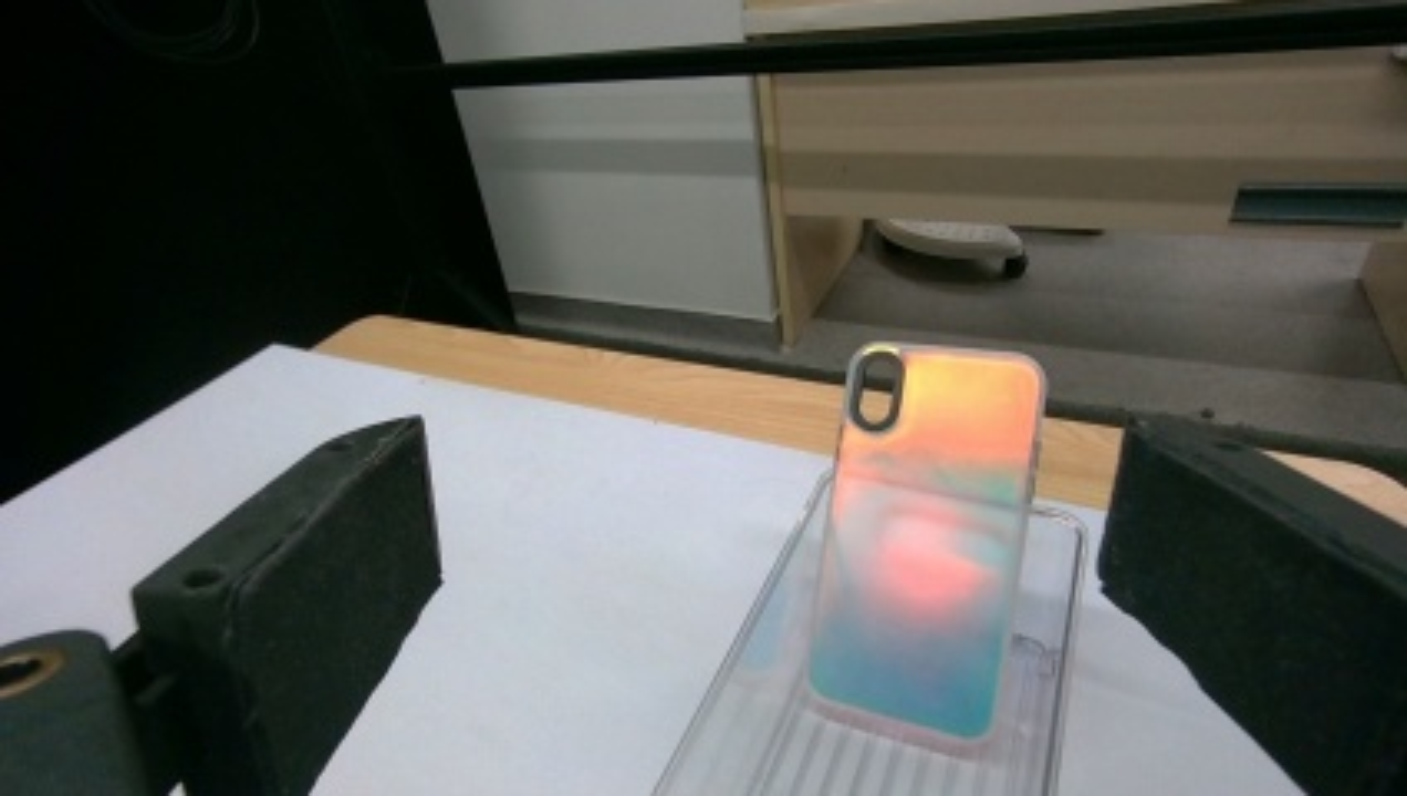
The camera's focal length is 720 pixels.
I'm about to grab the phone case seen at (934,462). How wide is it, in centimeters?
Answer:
around 6.9cm
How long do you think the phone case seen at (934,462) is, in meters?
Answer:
around 0.147m
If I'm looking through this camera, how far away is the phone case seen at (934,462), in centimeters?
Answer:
around 27.2cm
